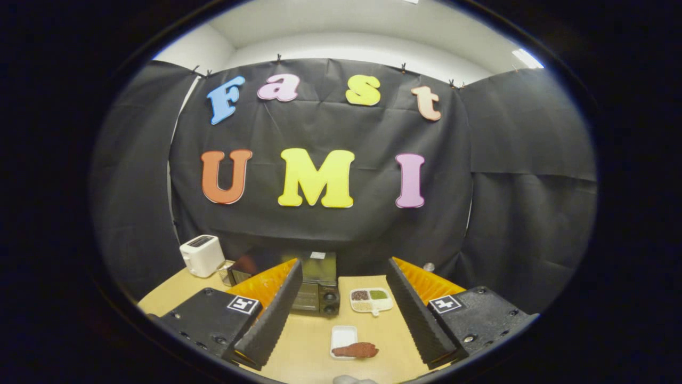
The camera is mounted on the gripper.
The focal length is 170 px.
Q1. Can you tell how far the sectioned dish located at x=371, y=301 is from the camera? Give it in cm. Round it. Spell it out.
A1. Fifty-two centimetres.

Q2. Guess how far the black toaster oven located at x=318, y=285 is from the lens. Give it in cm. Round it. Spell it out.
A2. Thirty-nine centimetres.

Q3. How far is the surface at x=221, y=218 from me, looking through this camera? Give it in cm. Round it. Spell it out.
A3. Seventy-one centimetres.

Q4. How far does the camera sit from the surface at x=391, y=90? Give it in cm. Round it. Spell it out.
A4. Eighty centimetres.

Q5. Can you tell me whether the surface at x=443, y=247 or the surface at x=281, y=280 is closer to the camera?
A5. The surface at x=281, y=280.

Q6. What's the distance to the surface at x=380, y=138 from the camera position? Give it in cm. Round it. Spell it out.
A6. Eighty-one centimetres.

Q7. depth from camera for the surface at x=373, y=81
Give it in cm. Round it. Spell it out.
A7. Seventy-seven centimetres.

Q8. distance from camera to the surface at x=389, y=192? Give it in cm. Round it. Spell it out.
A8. Eighty-one centimetres.

